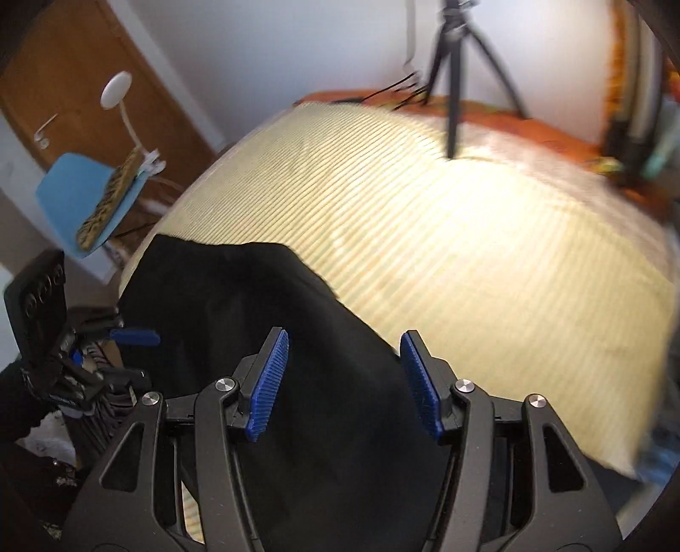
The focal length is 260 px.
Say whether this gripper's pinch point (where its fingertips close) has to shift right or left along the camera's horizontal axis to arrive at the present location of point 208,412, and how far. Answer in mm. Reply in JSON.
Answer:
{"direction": "left", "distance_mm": 37}

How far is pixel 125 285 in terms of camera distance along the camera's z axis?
39.7cm

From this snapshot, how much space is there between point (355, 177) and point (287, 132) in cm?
24.6

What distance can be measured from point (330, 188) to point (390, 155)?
0.08 metres

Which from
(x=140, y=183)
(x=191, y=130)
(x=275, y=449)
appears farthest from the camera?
(x=191, y=130)

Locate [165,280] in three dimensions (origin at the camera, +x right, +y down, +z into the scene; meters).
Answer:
(-0.242, 0.015, 0.309)

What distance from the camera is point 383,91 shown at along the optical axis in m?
0.41

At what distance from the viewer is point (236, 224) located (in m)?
0.32

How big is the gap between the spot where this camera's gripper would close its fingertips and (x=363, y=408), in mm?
47

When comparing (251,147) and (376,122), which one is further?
(251,147)

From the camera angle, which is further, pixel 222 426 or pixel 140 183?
pixel 140 183

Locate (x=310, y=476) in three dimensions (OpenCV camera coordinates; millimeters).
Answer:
(-17, 122, 118)

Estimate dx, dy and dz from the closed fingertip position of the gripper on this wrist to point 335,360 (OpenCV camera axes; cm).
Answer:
(-0.3, 1.9, 2.5)

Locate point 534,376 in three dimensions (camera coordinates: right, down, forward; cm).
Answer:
(12.5, 6.9, 12.3)

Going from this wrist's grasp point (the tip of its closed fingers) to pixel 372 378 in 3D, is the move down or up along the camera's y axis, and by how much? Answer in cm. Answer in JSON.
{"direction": "down", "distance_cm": 2.8}

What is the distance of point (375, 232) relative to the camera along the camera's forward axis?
228mm

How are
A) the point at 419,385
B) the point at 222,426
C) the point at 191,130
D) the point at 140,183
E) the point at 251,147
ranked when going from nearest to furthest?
1. the point at 222,426
2. the point at 419,385
3. the point at 251,147
4. the point at 140,183
5. the point at 191,130

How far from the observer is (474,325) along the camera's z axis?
0.520 ft

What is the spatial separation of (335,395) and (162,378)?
208 millimetres

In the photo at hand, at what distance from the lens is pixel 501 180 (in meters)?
0.21

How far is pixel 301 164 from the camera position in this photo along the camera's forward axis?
1.113 feet

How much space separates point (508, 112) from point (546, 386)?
354 millimetres

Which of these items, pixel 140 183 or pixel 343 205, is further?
pixel 140 183

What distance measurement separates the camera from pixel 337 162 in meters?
0.31

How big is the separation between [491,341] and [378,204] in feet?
0.52

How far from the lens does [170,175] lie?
4.245ft

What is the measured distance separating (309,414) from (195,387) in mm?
125
